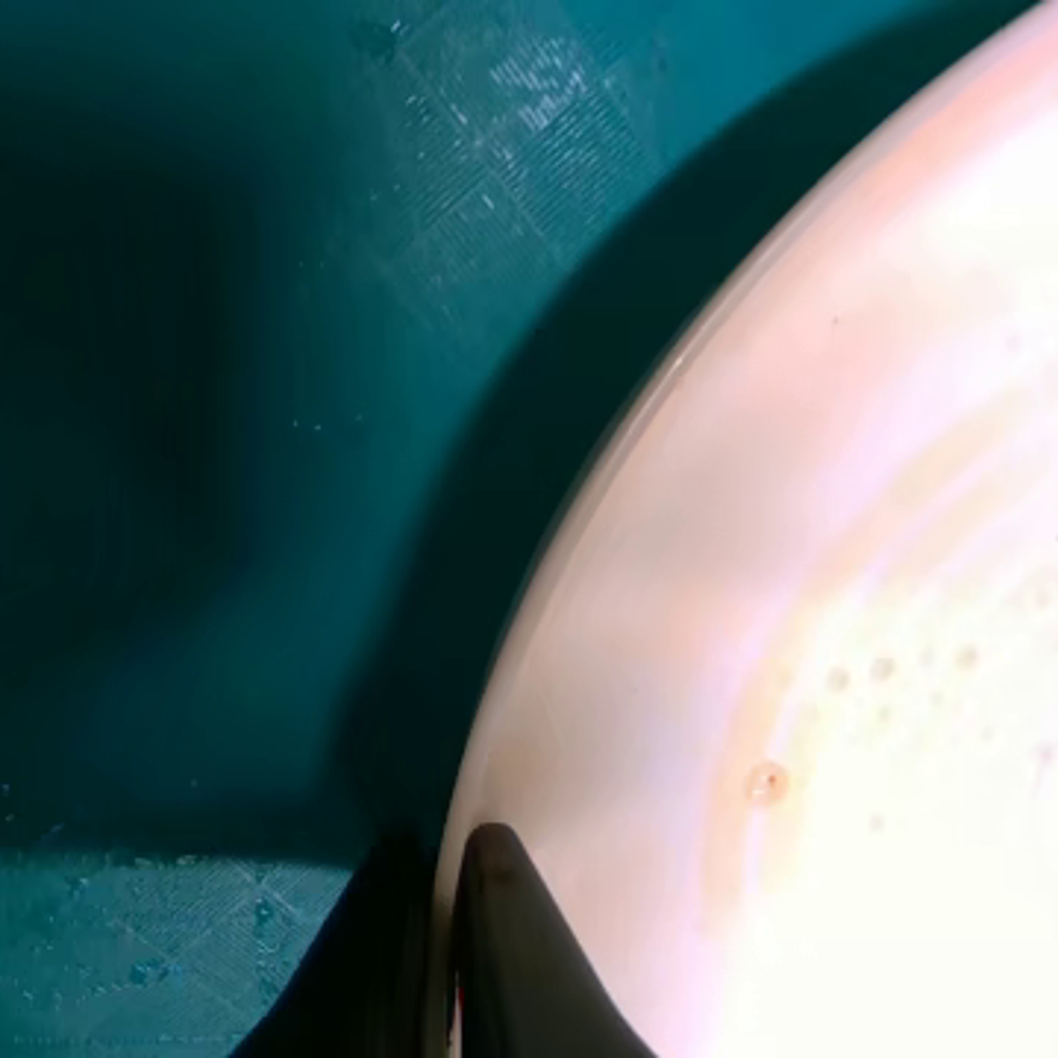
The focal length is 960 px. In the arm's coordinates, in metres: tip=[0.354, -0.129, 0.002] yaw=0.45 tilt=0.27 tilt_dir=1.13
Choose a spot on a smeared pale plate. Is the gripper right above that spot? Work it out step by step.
Smeared pale plate: pixel (927, 747)
Spot straight below the gripper: (429, 849)
Offset right in the image ≈ 0.056 m
Offset up in the image ≈ 0.007 m
Image right, in the arm's axes = (cos(yaw), sin(yaw)) = (cos(0.45), sin(0.45)) = (0.900, 0.435)
Image up, in the arm's axes = (-sin(yaw), cos(yaw)) = (-0.435, 0.900)
Move = offset right · image right + offset up · image up = 0.056 · (0.900, 0.435) + 0.007 · (-0.435, 0.900) = (0.047, 0.031) m
Goal = tip + move = (0.354, -0.129) + (0.047, 0.031) = (0.401, -0.098) m
Distance to move = √(0.047² + 0.031²) = 0.056 m
Lined up (within 0.02 m)? 0.056 ≥ 0.02, so no
